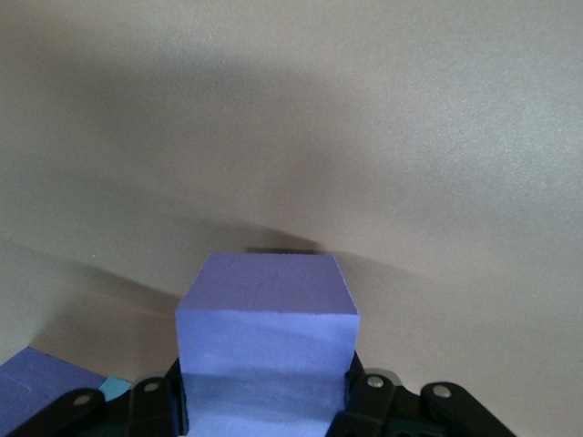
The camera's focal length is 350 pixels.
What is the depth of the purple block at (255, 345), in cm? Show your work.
True size ~ 5.8 cm
Opposite edges: (178, 345), (354, 345)
Apparent size = 354 - 178 = 176 px
Distance = focal length * true size / apparent size = 350 * 5.8 / 176 = 11.5 cm
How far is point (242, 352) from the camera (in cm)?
11.5
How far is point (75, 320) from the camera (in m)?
0.221
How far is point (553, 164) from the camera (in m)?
0.159
